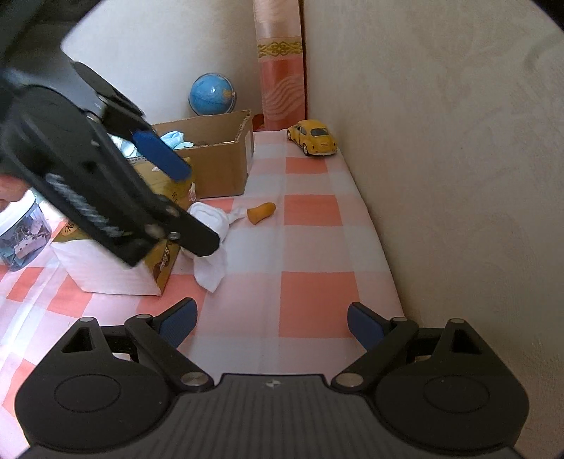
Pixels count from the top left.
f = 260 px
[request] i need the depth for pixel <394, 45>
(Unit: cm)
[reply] 14
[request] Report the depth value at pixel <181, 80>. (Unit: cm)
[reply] 106
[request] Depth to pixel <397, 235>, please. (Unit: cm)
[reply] 19
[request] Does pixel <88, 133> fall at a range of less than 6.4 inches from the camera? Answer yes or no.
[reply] Yes
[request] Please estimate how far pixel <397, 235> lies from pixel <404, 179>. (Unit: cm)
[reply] 5
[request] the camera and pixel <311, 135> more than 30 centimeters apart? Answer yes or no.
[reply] Yes
